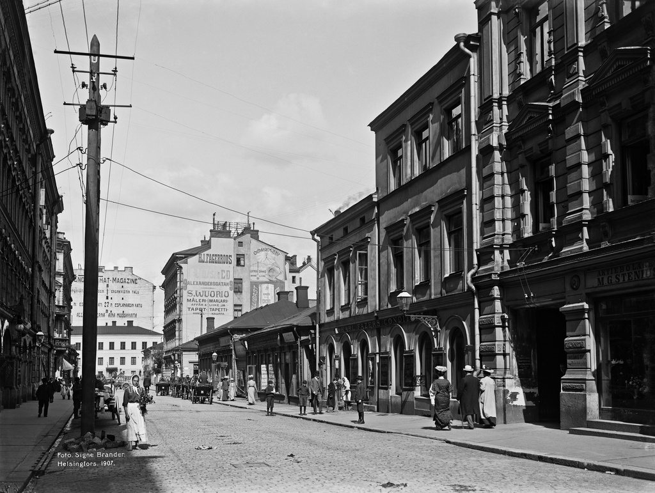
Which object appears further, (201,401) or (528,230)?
(201,401)

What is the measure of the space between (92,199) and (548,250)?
1116 cm

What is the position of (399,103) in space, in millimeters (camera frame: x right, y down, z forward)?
(2724, -5424, 28766)

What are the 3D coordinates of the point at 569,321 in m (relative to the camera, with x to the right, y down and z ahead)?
(5.83, 1.82, 18.31)

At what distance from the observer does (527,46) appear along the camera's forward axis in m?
21.0

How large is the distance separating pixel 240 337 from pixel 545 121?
37855mm

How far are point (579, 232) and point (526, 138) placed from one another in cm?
383

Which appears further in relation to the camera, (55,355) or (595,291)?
(55,355)

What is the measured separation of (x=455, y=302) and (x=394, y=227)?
616cm

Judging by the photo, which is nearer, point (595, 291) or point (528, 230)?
point (595, 291)

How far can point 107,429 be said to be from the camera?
2188 centimetres

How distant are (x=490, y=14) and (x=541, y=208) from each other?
20.1 feet

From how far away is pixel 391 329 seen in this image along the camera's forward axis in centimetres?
2878

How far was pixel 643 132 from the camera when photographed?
16391mm

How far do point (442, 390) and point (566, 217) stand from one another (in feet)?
18.4

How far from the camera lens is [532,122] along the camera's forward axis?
2003 cm

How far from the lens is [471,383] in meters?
20.3

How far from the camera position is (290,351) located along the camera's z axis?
4247cm

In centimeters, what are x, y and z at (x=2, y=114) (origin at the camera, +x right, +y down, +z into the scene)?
(-1230, -498, 2873)

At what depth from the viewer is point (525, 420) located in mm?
20844

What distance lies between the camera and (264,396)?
47.1 metres

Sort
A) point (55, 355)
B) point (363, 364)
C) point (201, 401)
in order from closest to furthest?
point (363, 364)
point (201, 401)
point (55, 355)

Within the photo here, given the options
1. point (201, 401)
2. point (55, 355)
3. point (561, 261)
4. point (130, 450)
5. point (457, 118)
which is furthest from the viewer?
point (55, 355)
